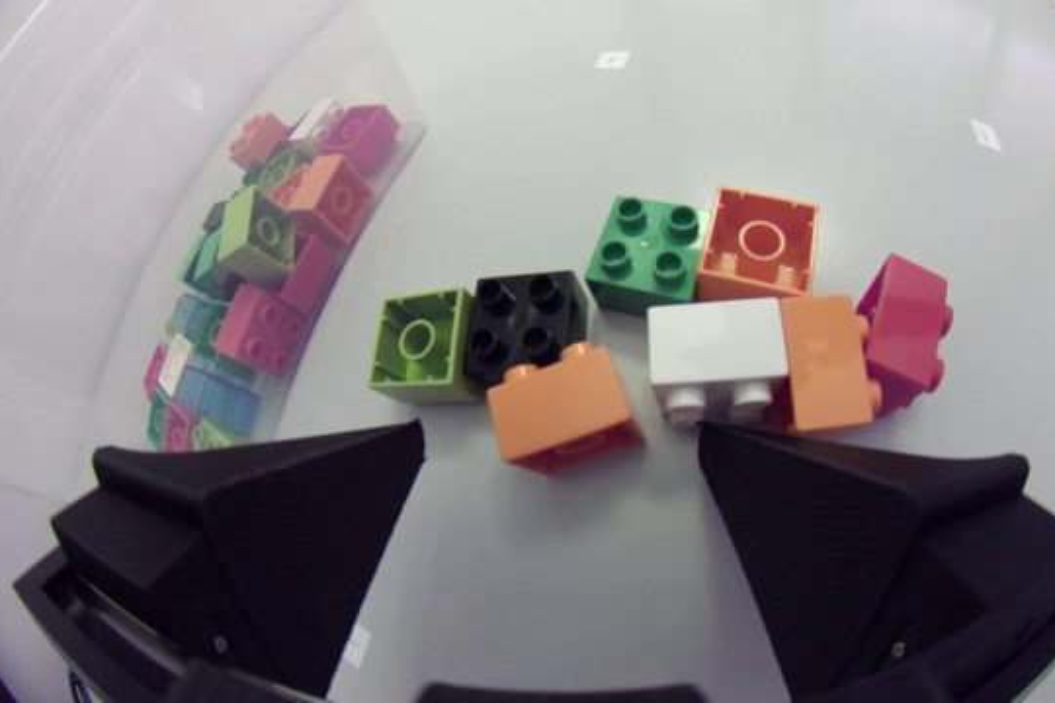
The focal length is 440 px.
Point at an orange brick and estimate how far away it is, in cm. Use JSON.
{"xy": [561, 399], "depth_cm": 10.1}
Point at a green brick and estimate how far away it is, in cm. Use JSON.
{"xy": [647, 243], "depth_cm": 12.5}
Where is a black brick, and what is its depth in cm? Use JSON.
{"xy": [524, 323], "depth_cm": 12.8}
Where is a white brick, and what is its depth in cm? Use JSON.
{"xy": [719, 356], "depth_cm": 9.4}
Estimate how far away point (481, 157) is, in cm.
19.3
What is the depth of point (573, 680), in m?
0.096
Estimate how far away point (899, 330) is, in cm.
8.1
